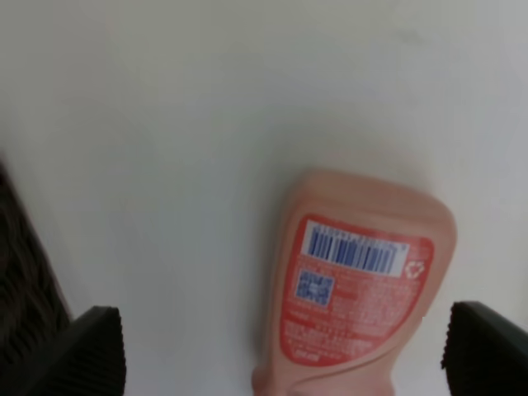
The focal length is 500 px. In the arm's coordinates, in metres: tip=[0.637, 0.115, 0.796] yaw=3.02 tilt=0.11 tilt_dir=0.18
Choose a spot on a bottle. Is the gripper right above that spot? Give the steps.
Bottle: at (355, 289)
Going straight down, the gripper lands at: (293, 230)
Offset right in the picture: about 0.021 m
Offset up in the picture: about -0.015 m
Picture right, in the arm's axes = (cos(yaw), sin(yaw)) = (cos(3.02), sin(3.02)) = (-0.993, 0.121)
Picture up, in the arm's axes = (-sin(yaw), cos(yaw)) = (-0.121, -0.993)
Move = offset right * picture right + offset up * picture up = 0.021 * (-0.993, 0.121) + (-0.015) * (-0.121, -0.993) = (-0.019, 0.017) m
Target = tip + move = (0.637, 0.115) + (-0.019, 0.017) = (0.618, 0.132) m
Length of the move = sqrt((-0.019)^2 + 0.017^2) = 0.025 m
Lined up (within 0.02 m)? 0.025 >= 0.02, so no
